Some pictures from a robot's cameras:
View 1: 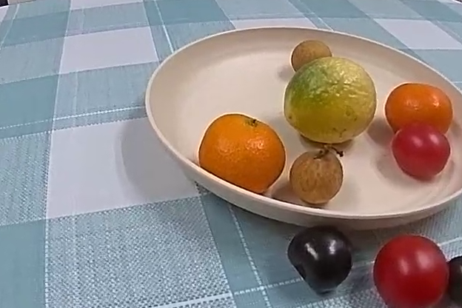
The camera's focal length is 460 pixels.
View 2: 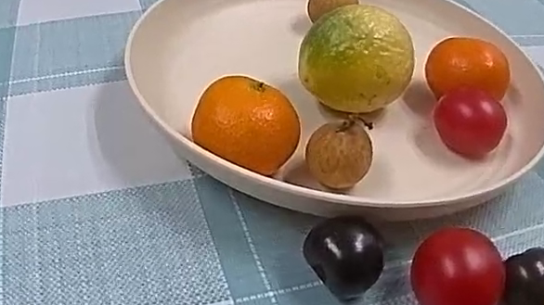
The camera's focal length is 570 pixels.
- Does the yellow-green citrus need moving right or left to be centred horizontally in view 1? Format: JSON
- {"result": "left"}
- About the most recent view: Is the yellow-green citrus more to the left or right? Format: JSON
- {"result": "right"}
